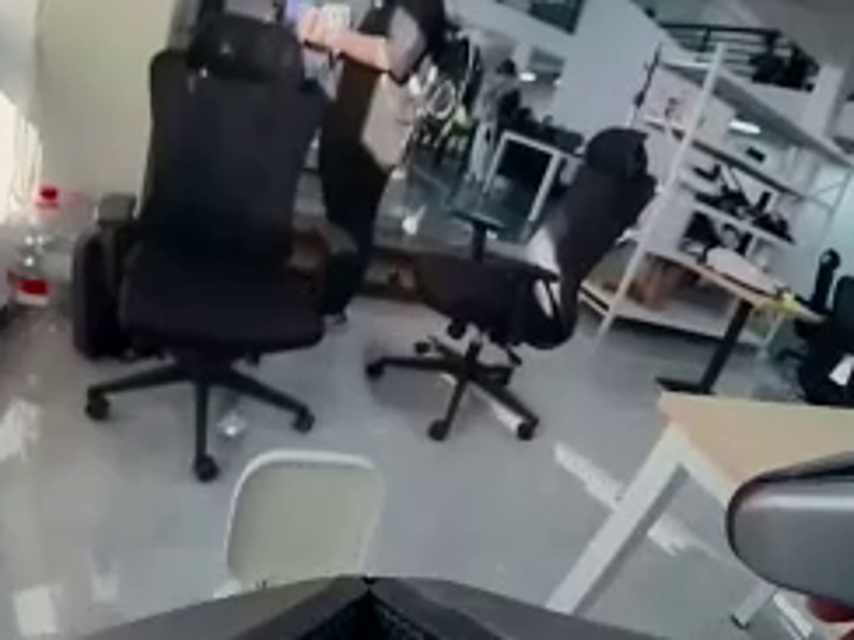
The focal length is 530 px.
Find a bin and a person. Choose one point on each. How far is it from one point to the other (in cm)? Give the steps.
Bin: pixel (295, 519), depth ≈ 63.0 cm
Person: pixel (397, 61), depth ≈ 171.7 cm
Gap across the image ≈ 117.0 cm
Depth gap = 171.7 - 63.0 = 108.7 cm
Distance = sqrt(gap across the image^2 + depth gap^2) = sqrt(117.0^2 + 108.7^2) = 159.7 cm
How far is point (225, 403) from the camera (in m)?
1.59
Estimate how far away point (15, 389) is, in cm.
136.0
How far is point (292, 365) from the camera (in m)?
1.90
